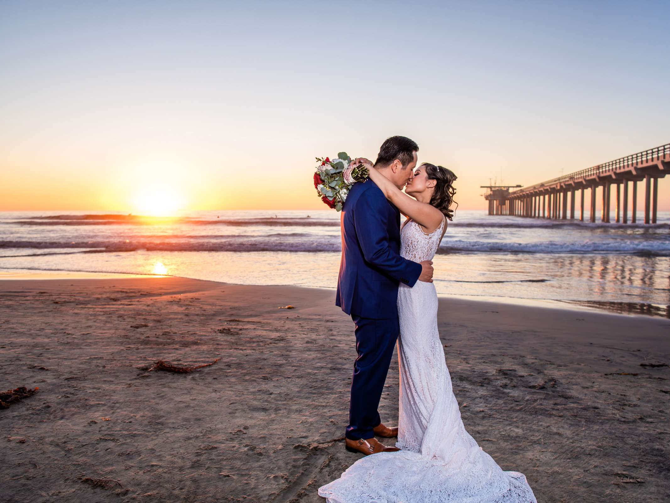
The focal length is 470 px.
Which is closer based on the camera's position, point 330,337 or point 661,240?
point 330,337

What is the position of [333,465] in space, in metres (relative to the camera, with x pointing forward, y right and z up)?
(2.69, -0.01, -1.23)

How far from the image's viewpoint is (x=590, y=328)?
606cm

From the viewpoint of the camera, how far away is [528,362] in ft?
14.8

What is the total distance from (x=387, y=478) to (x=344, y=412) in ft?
2.90

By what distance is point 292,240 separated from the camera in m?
26.9

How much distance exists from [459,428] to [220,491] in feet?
4.43

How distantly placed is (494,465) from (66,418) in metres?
2.76

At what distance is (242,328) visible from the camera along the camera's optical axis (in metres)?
6.06

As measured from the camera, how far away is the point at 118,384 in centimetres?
385

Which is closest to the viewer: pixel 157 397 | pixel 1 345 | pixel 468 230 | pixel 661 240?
pixel 157 397

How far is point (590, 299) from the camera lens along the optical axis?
8575 millimetres

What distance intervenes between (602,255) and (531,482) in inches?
700

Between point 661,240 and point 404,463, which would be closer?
point 404,463

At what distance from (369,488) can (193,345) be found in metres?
3.24

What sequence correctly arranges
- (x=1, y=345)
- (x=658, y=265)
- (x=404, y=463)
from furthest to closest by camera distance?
(x=658, y=265)
(x=1, y=345)
(x=404, y=463)

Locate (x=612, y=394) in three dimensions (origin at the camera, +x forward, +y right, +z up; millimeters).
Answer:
(3628, 2195, -1130)

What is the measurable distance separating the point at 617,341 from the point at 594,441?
3033 millimetres

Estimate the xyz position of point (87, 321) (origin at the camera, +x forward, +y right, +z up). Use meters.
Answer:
(6.29, -3.30, -0.93)

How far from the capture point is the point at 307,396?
12.0 feet

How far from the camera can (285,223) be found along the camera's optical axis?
5144 cm

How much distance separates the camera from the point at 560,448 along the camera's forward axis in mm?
2790
